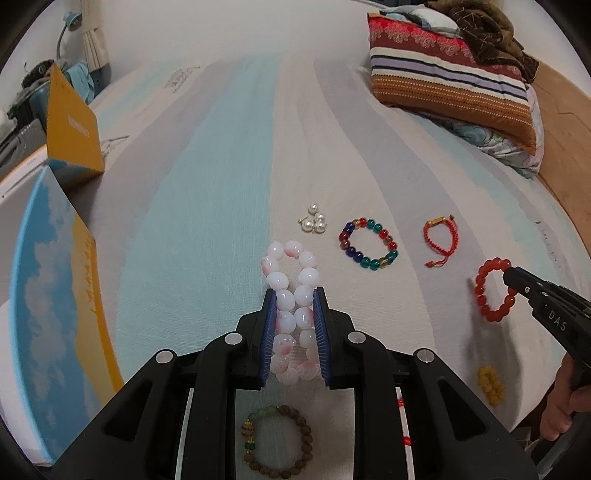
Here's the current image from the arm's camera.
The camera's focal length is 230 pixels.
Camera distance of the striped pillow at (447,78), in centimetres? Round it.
46 cm

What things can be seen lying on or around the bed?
Bracelets, a pearl-like bead cluster, a pillow, a box

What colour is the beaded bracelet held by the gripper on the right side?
Red

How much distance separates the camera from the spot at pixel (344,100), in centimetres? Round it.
56 cm

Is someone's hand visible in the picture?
Yes, part of a hand can be seen at the right edge.

